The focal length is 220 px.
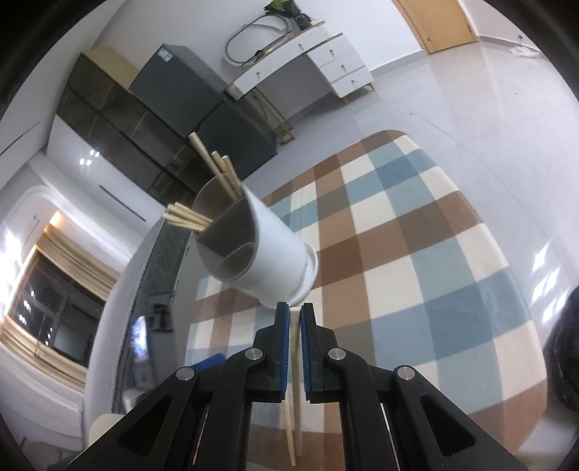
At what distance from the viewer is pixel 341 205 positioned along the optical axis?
1.199 ft

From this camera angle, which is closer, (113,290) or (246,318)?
(246,318)

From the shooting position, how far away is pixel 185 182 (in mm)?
1911

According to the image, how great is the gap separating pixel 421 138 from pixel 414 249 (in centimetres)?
88.9

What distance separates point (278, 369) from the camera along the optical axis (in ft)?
0.237

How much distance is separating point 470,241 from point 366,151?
0.286 m

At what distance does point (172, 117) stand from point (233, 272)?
176.4 cm

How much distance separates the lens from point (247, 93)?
1.343 m

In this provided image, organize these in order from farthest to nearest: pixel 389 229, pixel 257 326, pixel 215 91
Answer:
1. pixel 215 91
2. pixel 257 326
3. pixel 389 229

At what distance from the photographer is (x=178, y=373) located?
0.062m

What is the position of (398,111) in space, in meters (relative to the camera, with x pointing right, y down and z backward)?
(0.619, -0.843, -1.039)

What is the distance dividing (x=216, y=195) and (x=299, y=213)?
0.604 ft

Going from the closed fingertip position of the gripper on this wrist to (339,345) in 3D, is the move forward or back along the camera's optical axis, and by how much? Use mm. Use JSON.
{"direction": "forward", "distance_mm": 109}

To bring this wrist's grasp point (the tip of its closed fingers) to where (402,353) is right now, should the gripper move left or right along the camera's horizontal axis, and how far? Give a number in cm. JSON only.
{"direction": "right", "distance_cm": 10.7}

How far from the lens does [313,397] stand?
6.5 cm

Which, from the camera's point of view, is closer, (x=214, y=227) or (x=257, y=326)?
(x=214, y=227)

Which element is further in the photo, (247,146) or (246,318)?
(247,146)

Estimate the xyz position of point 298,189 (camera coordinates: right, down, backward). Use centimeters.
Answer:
(0.8, -13.6, -47.9)

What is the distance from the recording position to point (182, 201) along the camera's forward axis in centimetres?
208.5

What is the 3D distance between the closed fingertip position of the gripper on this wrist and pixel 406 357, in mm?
140

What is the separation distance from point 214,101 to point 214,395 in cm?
180.3

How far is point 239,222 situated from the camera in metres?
0.270

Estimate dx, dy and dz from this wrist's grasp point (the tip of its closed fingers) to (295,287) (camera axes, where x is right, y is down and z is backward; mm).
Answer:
(0, 10, -161)

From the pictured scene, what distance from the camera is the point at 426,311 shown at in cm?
19.5

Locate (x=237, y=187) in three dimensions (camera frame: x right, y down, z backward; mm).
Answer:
(-67, -74, -246)

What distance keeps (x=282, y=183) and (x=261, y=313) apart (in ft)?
3.723

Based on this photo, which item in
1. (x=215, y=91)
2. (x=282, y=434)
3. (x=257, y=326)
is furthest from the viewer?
(x=215, y=91)
